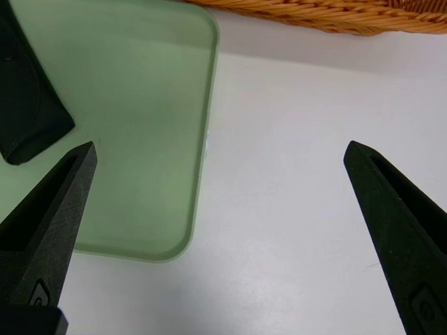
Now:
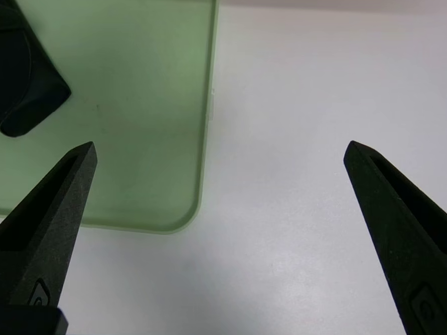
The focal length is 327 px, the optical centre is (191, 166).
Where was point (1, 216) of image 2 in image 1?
hidden
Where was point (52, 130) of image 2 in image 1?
[54, 159]
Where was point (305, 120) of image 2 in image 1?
[289, 163]
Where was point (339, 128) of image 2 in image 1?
[318, 172]
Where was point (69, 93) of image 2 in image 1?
[73, 125]
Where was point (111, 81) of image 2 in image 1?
[113, 117]
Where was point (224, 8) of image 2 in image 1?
[222, 55]
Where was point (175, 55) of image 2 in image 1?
[174, 96]
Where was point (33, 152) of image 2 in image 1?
[35, 180]
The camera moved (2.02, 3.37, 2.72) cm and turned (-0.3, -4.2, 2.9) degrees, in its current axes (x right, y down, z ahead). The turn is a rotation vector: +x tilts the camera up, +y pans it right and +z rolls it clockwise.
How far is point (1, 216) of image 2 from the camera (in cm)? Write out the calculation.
Same point in image 1: hidden, so can't triangulate
Estimated depth ≈ 31.9 cm
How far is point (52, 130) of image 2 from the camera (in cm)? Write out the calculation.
Same point in image 1: (54, 159)
Lens distortion: small
Corrected for the turn = (54, 159) rotated by (0.3, 4.2, -2.9) degrees = (81, 164)
Disparity in y = 164 - 130 = 34 px
Pixels from centre = 164 - 166 = -2 px
Depth = (focal length * move down - pixels from centre * move ahead) / disparity = (327 * 3.37 - (-2) * 2.72) / 34 = (1101.99 - (-5.44)) / 34 = 1107.43 / 34 = 32.6 cm
